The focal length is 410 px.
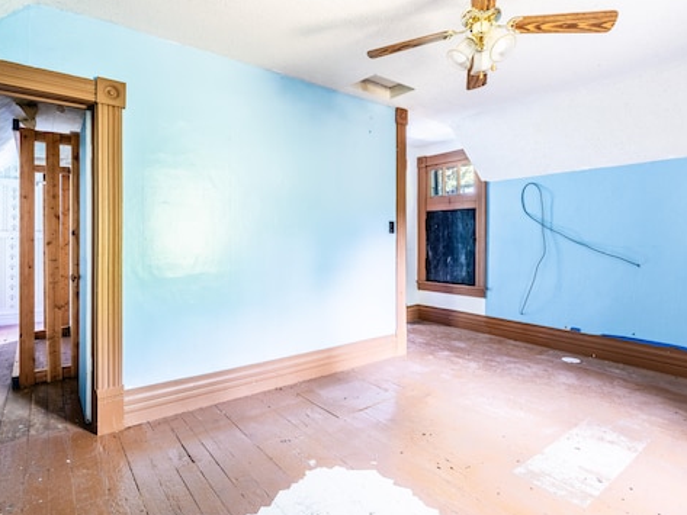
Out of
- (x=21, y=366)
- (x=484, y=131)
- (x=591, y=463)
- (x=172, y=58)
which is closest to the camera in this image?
(x=591, y=463)

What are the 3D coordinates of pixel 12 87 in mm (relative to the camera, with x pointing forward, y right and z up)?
(2290, -1803, 919)

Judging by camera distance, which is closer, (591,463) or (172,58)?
(591,463)

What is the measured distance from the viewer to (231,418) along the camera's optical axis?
273 cm

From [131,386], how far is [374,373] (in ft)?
6.50

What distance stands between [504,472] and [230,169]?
2622 mm

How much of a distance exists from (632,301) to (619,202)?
0.99 metres

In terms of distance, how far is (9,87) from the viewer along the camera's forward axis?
2.29 metres

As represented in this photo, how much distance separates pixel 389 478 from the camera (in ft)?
6.67

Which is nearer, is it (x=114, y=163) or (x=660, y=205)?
(x=114, y=163)

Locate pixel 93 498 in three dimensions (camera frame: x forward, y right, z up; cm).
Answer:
(186, -116, -112)

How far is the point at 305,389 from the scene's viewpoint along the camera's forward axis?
3.29 metres

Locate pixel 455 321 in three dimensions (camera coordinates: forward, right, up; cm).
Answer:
(574, 157, -91)

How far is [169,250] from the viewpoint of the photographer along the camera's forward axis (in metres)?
2.79

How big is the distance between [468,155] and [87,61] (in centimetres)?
396

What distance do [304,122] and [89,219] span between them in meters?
1.79

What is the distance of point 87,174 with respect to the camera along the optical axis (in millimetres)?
2649

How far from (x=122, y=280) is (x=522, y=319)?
432cm

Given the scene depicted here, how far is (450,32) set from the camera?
2136mm

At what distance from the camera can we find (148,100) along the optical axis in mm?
2714

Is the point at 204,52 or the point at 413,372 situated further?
the point at 413,372

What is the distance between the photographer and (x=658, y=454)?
2295 millimetres

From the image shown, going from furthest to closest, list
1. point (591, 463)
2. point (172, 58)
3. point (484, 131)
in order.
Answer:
point (484, 131) → point (172, 58) → point (591, 463)
